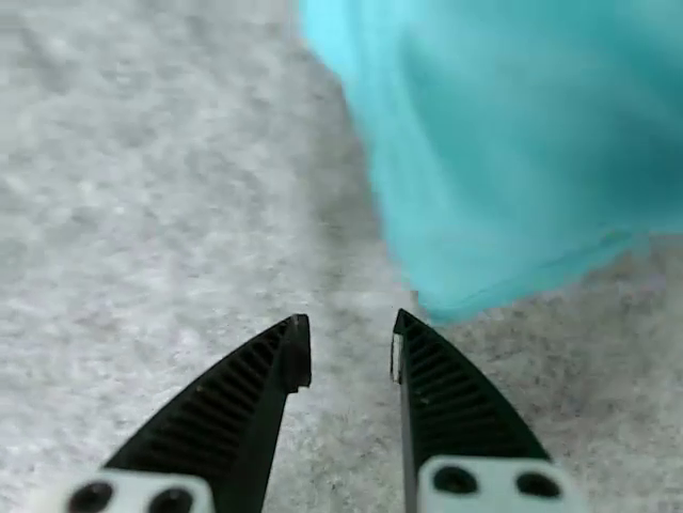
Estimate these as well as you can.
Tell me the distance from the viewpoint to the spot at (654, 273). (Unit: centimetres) It's roughly 14 centimetres from the lens.
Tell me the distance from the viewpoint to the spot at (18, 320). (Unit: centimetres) It's roughly 15 centimetres from the lens.
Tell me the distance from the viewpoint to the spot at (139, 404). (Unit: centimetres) It's roughly 16 centimetres from the lens.
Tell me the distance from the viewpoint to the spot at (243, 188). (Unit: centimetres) It's roughly 13 centimetres from the lens.
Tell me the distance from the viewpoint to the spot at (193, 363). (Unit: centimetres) It's roughly 16 centimetres from the lens.
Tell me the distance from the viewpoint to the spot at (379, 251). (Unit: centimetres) It's roughly 14 centimetres from the lens.
